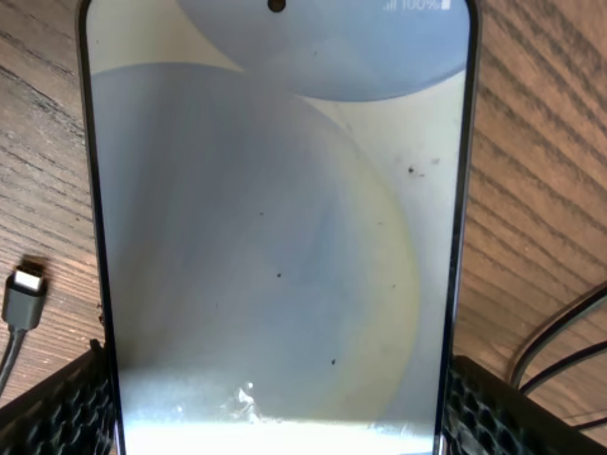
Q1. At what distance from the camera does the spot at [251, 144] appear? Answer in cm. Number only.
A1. 7.5

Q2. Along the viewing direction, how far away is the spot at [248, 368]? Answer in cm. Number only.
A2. 8.6

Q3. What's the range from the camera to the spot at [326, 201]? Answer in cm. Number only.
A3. 7.8

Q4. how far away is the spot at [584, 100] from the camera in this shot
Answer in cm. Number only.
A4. 11.2

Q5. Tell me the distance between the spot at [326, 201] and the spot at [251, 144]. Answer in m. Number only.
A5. 0.018

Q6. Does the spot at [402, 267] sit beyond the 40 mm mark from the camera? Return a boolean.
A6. True

